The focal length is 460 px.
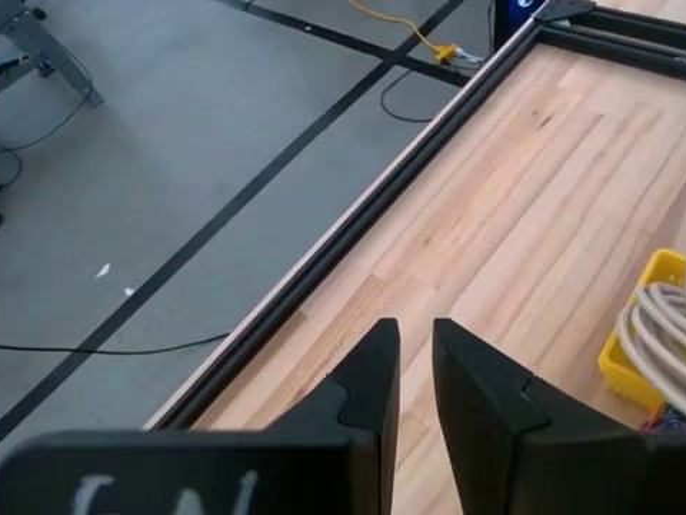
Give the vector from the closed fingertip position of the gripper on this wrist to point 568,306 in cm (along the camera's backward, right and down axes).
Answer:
(-30.7, 19.2, 2.6)

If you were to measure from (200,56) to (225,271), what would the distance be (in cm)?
141.6

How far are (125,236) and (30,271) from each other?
1.284 ft

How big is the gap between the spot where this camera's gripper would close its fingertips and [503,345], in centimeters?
33.6

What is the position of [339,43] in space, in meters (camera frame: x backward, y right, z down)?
(-2.256, -0.013, -1.039)

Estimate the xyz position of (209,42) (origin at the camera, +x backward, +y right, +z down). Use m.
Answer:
(-2.540, -0.713, -1.157)

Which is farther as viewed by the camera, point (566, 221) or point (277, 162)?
point (277, 162)

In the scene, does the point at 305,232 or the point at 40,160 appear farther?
the point at 40,160

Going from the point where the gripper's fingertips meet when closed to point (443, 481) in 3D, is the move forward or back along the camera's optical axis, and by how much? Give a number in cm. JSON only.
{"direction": "forward", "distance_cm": 25.9}

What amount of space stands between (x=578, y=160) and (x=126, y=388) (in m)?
1.451

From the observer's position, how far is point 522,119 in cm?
55.3

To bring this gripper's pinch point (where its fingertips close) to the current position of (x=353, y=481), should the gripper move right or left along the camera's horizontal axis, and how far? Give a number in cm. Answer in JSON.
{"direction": "left", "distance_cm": 1.7}

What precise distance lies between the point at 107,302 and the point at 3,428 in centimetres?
47.8

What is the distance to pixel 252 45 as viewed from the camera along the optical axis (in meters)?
2.429

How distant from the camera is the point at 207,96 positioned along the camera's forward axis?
225.6 centimetres

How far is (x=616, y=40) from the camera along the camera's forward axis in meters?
0.566

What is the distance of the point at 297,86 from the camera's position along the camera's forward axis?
2142 mm

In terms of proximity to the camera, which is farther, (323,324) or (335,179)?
(335,179)

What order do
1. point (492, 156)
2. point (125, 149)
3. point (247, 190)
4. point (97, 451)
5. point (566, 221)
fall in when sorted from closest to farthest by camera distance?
1. point (97, 451)
2. point (566, 221)
3. point (492, 156)
4. point (247, 190)
5. point (125, 149)

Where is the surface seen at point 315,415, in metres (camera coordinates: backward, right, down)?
(-0.063, -0.004, 0.022)

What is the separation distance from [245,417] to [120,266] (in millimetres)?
1519

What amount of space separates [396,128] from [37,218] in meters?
1.559

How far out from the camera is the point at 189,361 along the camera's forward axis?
147.7 cm

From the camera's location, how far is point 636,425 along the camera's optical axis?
1.150 feet

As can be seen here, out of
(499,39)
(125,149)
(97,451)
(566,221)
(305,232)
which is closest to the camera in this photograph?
(97,451)

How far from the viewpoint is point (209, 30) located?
2608mm

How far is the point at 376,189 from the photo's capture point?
534 millimetres
